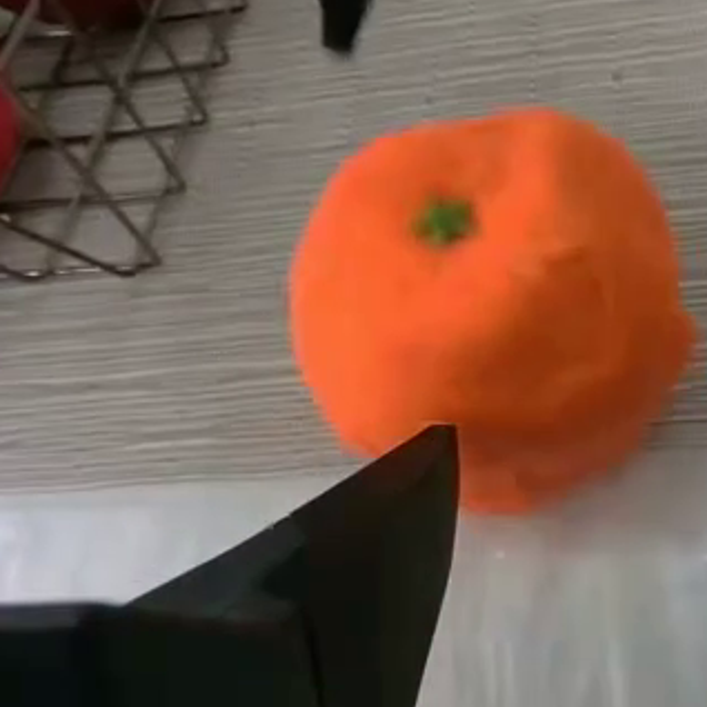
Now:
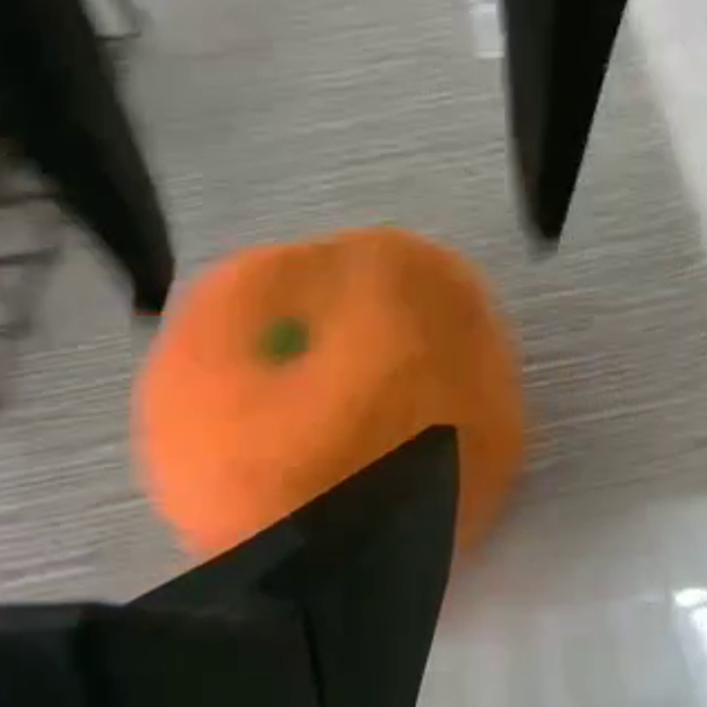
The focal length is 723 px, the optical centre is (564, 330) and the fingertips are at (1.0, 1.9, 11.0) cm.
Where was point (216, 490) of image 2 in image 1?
[365, 377]
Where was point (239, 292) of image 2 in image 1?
[399, 171]
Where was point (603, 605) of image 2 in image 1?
out of view
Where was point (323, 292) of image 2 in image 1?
[486, 177]
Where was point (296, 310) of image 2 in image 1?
[457, 194]
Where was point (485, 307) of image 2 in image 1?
[646, 214]
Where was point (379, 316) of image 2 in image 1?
[541, 209]
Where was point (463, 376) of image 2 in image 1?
[620, 284]
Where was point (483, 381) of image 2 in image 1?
[639, 292]
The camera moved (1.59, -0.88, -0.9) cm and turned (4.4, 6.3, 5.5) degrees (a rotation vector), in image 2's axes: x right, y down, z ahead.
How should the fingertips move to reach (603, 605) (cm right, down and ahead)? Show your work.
Match in image 1: out of view, so can't triangulate
Depth by eye ~ 15.0 cm
Right of the camera = (x - centre x) * depth / focal length = (603 - 564) * 15.0 / 723 = 0.8 cm
Down from the camera = (y - centre y) * depth / focal length = (605 - 330) * 15.0 / 723 = 5.7 cm
From the fingertips = (right, down, depth) - fingertips = (0.8, 5.7, 15.0) - (1.0, 1.9, 11.0) = (-0.2, 3.8, 4.0) cm
Between the fingers? no
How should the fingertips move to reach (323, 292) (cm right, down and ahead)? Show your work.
Match in image 1: (486, 177)
Lens distortion: small
Without the rotation = (486, 177) rotated by (-4.4, -6.3, -5.5) degrees = (394, 244)
Parallax in x = 394 - 323 = 71 px
Pixels from centre = 394 - 564 = -170 px
Depth = (focal length * move right - pixels from centre * move ahead) / parallax = (723 * 1.59 - (-170) * (-0.9)) / 71 = (1149.57 - 153) / 71 = 996.57 / 71 = 14.0 cm
Right of the camera = (x - centre x) * depth / focal length = (323 - 564) * 14.0 / 723 = -4.7 cm
Down from the camera = (y - centre y) * depth / focal length = (292 - 330) * 14.0 / 723 = -0.7 cm
From the fingertips = (right, down, depth) - fingertips = (-4.7, -0.7, 14.0) - (1.0, 1.9, 11.0) = (-5.7, -2.6, 3.0) cm
Between the fingers? no
